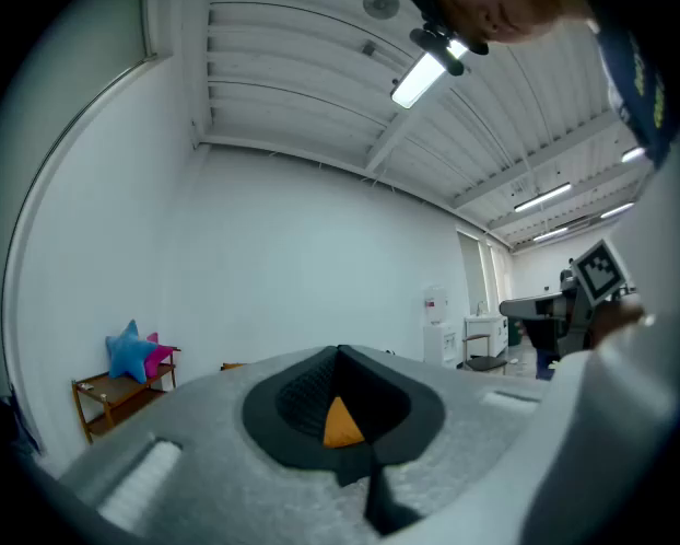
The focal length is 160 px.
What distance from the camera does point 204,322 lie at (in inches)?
40.58

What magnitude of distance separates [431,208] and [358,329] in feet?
7.566

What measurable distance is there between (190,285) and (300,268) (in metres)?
0.918

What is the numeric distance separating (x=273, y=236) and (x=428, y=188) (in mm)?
2320

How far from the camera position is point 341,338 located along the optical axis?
1.438m

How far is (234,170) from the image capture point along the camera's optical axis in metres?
1.329

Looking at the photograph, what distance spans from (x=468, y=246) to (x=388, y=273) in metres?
2.429

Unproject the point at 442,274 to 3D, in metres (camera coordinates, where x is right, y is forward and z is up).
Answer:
(1.497, 2.202, -0.029)

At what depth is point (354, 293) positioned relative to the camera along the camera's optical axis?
5.188 ft

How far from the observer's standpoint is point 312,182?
164.9 centimetres

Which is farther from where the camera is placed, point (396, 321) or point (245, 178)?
point (396, 321)

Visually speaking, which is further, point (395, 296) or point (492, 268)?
point (492, 268)

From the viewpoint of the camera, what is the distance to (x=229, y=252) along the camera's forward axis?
120.5 cm

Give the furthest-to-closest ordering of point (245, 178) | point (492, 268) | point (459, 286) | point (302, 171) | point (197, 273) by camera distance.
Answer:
point (492, 268) > point (459, 286) > point (302, 171) > point (245, 178) > point (197, 273)

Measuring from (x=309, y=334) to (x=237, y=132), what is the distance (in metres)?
2.088

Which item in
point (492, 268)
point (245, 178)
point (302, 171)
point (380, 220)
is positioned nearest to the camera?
point (245, 178)

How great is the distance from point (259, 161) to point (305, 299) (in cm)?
152.1

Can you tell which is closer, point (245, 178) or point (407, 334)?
point (245, 178)

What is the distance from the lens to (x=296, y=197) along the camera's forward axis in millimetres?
1544

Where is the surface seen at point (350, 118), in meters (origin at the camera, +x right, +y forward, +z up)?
(0.106, 1.266, 1.513)

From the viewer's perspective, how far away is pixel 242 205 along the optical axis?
1.312 meters

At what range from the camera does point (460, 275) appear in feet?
7.987

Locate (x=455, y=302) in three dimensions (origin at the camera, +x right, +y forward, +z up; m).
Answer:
(1.768, 2.227, -0.468)
